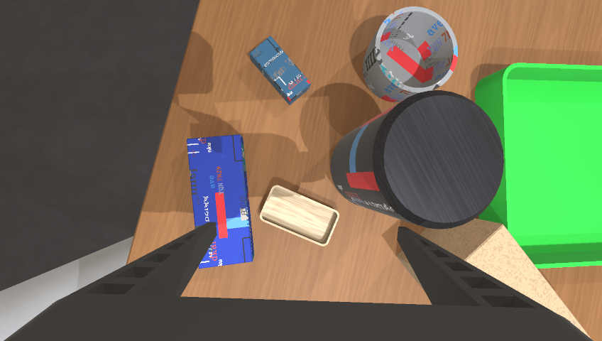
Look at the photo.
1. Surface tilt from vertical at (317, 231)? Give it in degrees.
90 degrees
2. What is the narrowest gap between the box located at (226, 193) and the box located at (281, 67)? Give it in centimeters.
5 cm
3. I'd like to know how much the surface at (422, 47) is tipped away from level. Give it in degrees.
80 degrees
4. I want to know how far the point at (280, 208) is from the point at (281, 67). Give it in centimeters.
12 cm
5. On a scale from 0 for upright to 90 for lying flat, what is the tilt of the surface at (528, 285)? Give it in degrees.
90 degrees
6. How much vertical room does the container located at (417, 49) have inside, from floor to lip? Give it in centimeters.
4 cm
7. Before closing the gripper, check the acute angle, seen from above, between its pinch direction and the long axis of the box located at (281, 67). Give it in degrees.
47 degrees
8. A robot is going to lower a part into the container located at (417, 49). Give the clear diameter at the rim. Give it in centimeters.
6 cm
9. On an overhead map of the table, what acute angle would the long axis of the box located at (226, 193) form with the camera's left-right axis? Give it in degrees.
84 degrees
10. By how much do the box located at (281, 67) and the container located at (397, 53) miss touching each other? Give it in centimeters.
5 cm
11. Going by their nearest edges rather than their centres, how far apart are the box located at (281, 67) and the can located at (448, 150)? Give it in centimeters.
5 cm
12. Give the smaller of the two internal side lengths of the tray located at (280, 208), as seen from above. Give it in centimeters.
3 cm
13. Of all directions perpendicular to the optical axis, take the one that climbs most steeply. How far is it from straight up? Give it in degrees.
84 degrees
